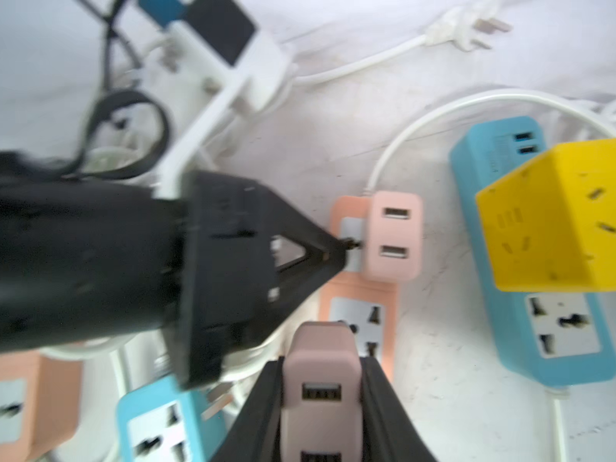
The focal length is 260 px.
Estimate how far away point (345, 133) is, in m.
0.224
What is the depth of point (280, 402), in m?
0.080
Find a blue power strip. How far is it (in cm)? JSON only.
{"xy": [165, 432], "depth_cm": 15.5}
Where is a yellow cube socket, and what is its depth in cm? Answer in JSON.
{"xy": [586, 217], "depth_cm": 10.6}
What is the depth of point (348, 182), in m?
0.214
